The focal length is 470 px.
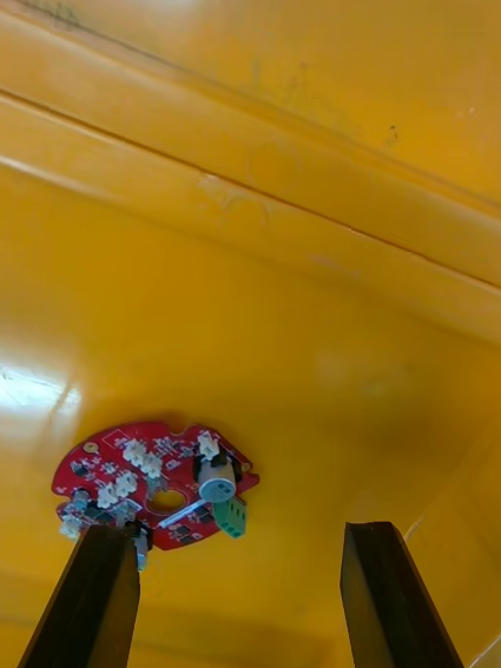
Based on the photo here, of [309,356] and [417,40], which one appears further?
[309,356]

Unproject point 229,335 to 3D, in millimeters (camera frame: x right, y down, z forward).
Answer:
(-9, 0, 196)

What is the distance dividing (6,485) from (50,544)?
44 mm

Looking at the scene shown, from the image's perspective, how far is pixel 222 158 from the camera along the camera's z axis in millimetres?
161

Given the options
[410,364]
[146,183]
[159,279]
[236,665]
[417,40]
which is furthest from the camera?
[236,665]

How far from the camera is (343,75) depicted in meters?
0.154

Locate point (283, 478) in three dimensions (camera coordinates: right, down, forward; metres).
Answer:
(0.016, 0.072, 0.232)

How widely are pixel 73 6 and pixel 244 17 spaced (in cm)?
5.4

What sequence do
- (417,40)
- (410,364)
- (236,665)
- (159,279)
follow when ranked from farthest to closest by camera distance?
(236,665) → (410,364) → (159,279) → (417,40)

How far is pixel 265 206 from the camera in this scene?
0.108 metres

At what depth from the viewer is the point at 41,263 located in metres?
0.178

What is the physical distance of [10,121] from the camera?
0.322 ft

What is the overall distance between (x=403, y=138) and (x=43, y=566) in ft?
0.903

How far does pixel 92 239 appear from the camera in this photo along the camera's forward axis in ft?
0.575

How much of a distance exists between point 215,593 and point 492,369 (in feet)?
0.642

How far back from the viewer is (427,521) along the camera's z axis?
0.247 m

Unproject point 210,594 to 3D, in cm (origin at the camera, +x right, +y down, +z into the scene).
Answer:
(-2.3, 15.1, 27.0)

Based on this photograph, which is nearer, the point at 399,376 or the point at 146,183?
the point at 146,183

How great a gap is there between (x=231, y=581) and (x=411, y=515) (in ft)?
0.354

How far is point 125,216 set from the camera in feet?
0.564

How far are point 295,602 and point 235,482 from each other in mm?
116

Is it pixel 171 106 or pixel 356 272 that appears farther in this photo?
pixel 171 106

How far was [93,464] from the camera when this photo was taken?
20.4 cm
